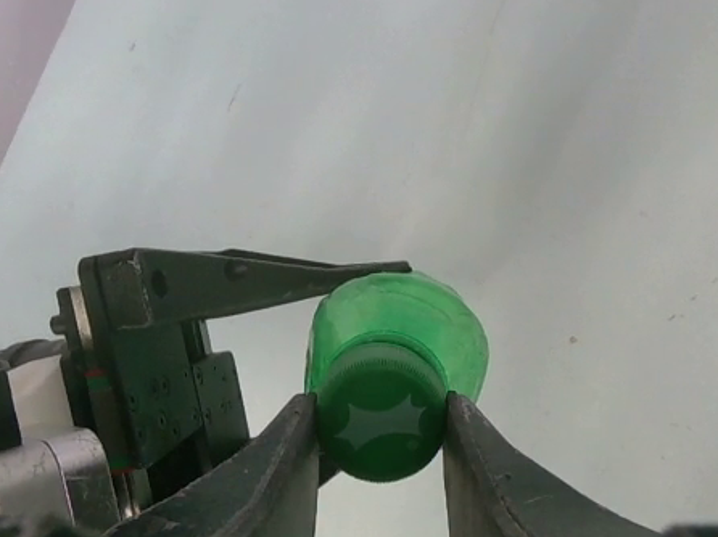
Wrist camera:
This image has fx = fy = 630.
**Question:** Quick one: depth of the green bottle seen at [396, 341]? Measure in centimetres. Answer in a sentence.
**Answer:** Along the camera's viewing axis, the green bottle seen at [396, 341] is 14.3 centimeters out.

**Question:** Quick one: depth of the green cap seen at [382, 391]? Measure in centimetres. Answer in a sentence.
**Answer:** Along the camera's viewing axis, the green cap seen at [382, 391] is 13.3 centimeters out.

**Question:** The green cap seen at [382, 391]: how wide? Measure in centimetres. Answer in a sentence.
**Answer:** From the image, the width of the green cap seen at [382, 391] is estimated at 2.7 centimeters.

